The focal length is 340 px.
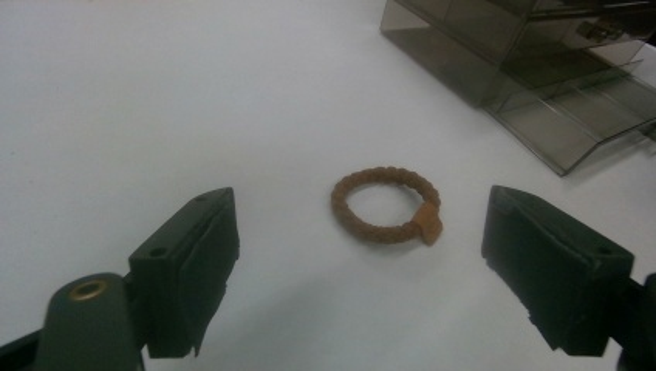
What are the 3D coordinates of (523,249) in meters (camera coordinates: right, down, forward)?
(0.046, 0.015, 0.078)

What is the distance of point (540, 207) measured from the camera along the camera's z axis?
0.263 ft

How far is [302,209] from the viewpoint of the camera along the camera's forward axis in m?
0.169

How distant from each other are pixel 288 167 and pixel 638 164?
257mm

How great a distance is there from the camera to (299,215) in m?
0.166

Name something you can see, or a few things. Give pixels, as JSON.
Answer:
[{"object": "ring", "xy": [387, 206]}]

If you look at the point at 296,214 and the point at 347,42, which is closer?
the point at 296,214

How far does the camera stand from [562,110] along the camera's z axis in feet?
0.919

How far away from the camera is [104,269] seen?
5.23 inches

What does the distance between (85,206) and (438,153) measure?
0.637 feet

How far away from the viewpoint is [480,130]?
0.791 ft

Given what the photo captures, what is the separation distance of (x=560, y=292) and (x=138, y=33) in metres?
0.302

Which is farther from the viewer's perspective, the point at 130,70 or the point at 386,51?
the point at 386,51

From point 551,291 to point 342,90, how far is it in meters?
0.203

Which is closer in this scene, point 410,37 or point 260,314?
point 260,314

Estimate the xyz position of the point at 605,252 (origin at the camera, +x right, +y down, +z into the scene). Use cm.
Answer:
(5.2, 1.3, 6.3)

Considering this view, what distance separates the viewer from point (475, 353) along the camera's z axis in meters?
0.135

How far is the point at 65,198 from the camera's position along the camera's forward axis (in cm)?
15.1
